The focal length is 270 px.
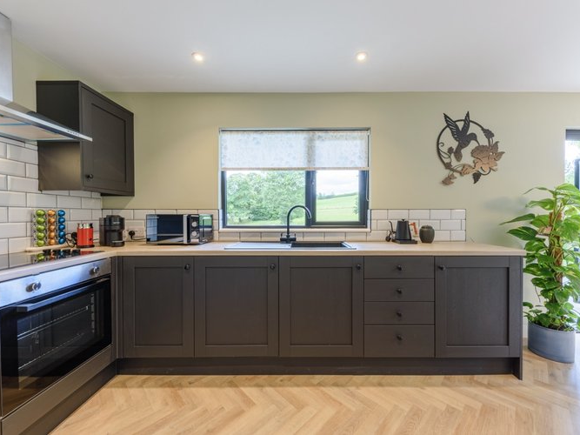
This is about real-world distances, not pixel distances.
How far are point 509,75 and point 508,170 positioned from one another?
0.84 m

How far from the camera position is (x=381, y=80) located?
2323 millimetres

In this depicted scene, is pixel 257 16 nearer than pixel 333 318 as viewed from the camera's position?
Yes

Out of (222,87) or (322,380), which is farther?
(222,87)

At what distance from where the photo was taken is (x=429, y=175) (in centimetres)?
256

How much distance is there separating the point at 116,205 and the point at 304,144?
1.90 metres

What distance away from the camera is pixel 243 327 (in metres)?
1.94

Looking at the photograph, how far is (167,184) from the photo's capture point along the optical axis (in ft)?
8.39

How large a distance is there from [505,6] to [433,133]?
1115mm

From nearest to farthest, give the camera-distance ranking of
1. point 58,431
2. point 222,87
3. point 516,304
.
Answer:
1. point 58,431
2. point 516,304
3. point 222,87

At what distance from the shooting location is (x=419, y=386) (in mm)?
1872

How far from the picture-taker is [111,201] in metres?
2.54

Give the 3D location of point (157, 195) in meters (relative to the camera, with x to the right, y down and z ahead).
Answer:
(-1.28, -0.21, 2.56)

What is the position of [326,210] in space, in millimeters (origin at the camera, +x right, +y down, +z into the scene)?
(365, -76, 2687)

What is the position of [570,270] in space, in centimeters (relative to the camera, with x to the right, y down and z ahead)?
(218, 41, 210)

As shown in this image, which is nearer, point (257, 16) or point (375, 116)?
point (257, 16)

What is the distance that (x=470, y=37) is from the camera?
5.81ft

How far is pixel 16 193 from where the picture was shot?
1755mm

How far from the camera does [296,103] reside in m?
2.56

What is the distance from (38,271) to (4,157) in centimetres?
91

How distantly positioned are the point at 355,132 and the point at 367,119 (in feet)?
0.52

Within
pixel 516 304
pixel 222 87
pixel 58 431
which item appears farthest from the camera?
pixel 222 87

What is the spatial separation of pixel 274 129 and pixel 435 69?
4.67 feet
